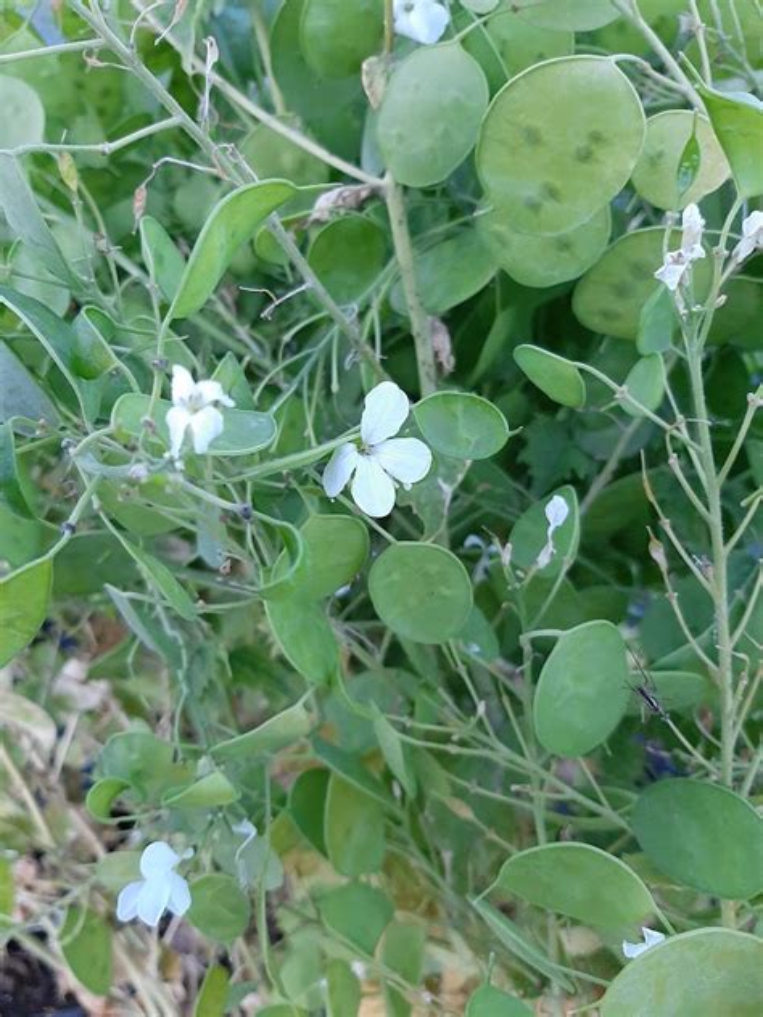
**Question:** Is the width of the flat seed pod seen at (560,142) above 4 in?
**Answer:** no

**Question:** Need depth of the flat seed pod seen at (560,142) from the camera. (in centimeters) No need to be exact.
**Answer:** 43 cm

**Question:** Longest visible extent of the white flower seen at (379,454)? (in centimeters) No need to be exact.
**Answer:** 3 cm

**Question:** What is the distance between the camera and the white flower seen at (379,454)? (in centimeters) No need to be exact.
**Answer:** 43 cm

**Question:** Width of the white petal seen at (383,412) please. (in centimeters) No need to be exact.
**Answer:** 1 cm

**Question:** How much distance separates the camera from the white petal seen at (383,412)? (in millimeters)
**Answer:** 427 mm

